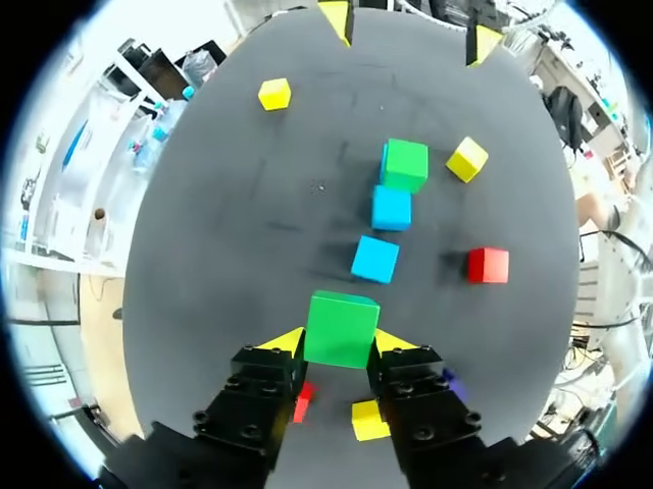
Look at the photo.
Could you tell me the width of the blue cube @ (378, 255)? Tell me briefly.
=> Around 3.1cm across.
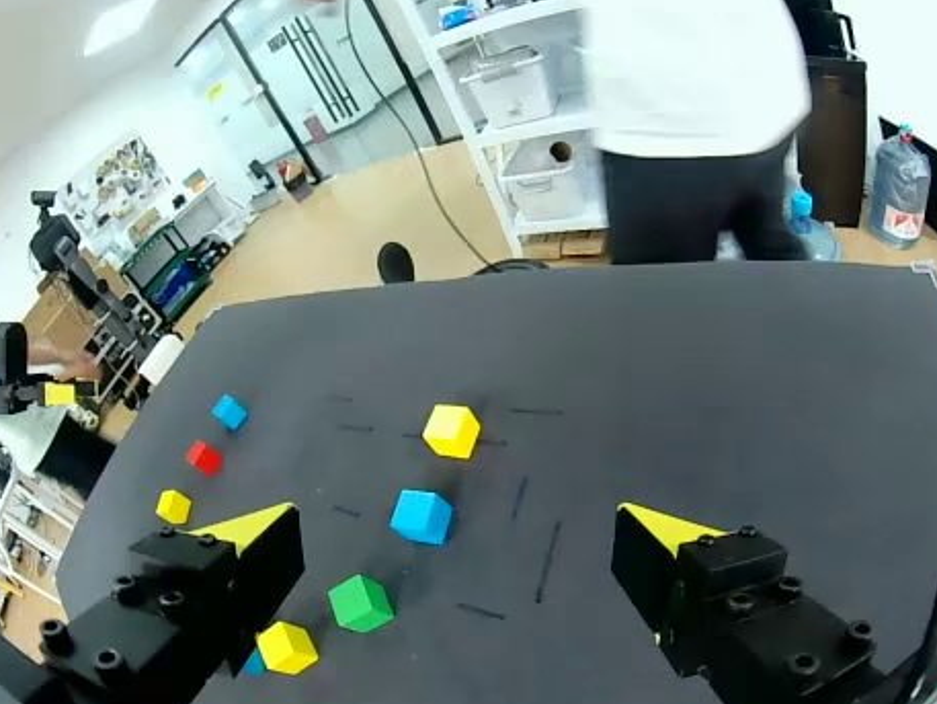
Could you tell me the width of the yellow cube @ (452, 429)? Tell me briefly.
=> Around 3.8cm across.
